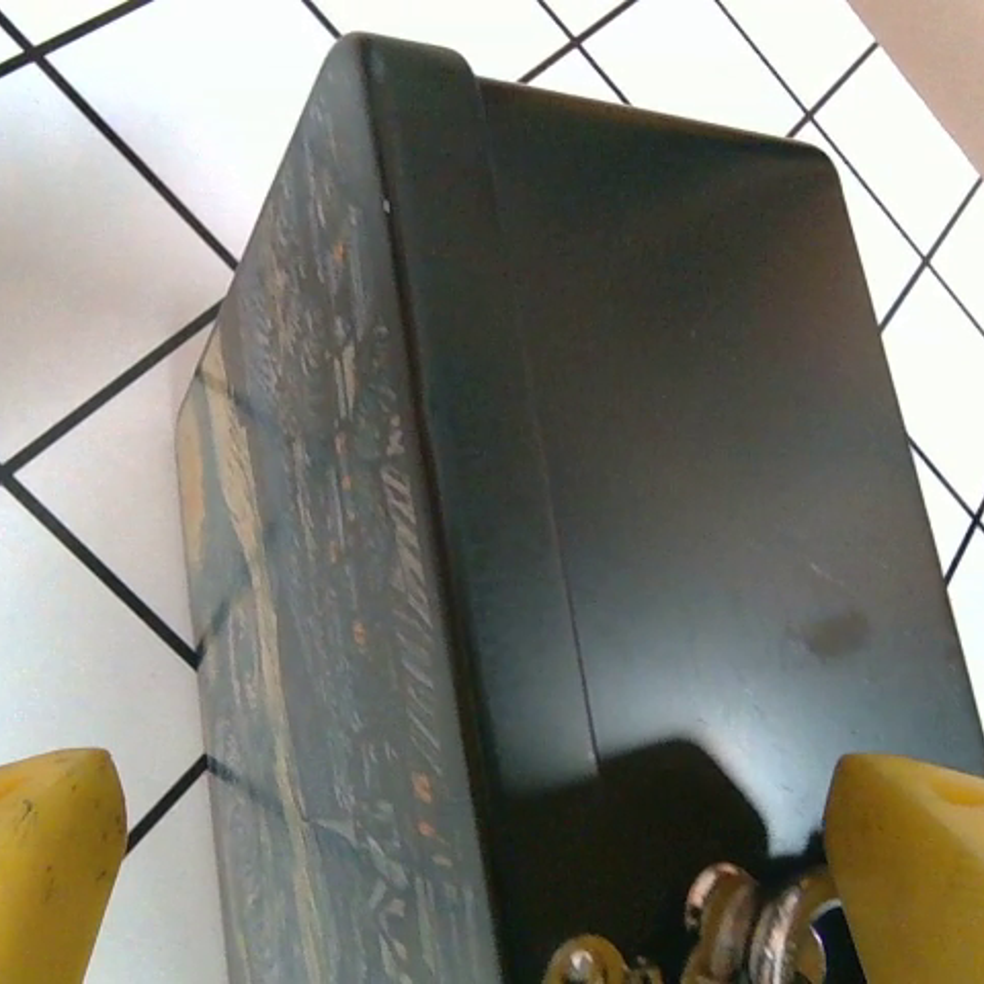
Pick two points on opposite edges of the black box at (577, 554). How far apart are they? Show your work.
True span ≈ 10.4 cm
Opposite edges: (531, 91), (616, 942)
Apparent span = √((616 - 531)² + (942 - 91)²) = 855 px
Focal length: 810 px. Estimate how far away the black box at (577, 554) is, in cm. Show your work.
Depth = focal length · true span / apparent span = 810 · 10.4 / 855 = 9.9 cm
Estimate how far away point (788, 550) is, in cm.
10.9
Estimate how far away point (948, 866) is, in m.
0.07
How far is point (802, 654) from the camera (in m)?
0.11
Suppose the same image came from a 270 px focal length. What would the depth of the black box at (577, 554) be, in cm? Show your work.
Depth = focal length · true span / apparent span = 270 · 10.4 / 855 = 3.3 cm
